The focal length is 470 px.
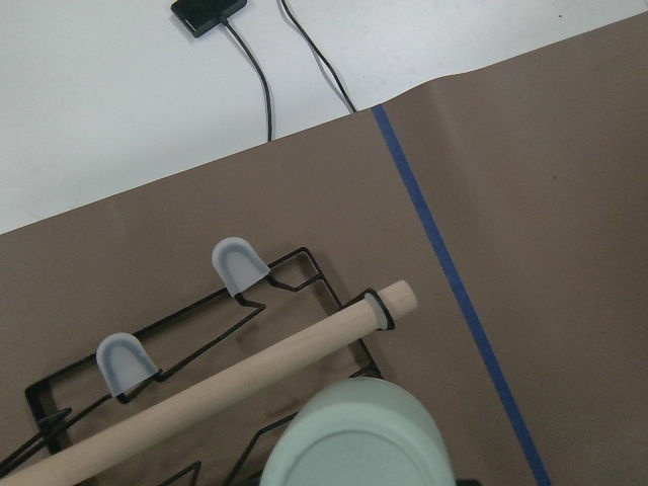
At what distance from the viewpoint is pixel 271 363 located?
0.187 m

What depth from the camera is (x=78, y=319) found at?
361 mm

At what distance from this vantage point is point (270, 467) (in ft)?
0.528

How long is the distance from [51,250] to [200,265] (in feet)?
0.386

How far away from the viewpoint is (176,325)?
1.192ft

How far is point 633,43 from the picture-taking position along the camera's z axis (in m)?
0.433

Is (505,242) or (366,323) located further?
(505,242)

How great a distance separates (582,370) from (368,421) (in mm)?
294

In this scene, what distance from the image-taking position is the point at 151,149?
496mm

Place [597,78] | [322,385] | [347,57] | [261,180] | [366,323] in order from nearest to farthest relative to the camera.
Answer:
[366,323] → [322,385] → [261,180] → [597,78] → [347,57]

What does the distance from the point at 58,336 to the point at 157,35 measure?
346 mm

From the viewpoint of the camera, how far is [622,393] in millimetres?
371

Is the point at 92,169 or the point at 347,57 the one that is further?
the point at 347,57

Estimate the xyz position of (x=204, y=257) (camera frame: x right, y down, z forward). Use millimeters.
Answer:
(-95, 10, 374)

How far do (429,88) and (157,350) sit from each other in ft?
1.025

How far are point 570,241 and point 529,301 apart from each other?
6.4 cm

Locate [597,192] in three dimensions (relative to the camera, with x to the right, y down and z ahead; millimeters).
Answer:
(235, -45, 403)

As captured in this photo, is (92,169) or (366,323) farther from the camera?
(92,169)

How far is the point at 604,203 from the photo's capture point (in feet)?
1.318

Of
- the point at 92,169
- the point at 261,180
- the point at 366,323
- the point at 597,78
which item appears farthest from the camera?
the point at 92,169

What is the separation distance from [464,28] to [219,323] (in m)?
0.437

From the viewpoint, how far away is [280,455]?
159 millimetres

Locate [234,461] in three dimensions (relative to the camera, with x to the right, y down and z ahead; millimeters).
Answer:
(-65, 158, 344)
